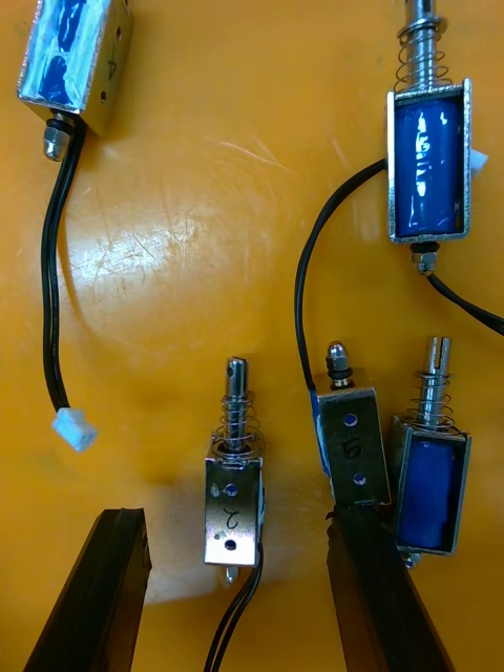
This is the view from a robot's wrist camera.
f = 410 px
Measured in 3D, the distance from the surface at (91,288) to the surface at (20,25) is 67 mm.
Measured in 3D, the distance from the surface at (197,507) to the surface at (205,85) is 111 mm.
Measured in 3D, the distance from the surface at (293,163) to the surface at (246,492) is 82 mm.
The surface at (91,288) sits 109 mm from the camera.
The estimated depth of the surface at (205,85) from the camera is 100 mm.
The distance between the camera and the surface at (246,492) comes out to 101 mm.
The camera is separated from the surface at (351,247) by 103 mm.
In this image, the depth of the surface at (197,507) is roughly 117 mm.
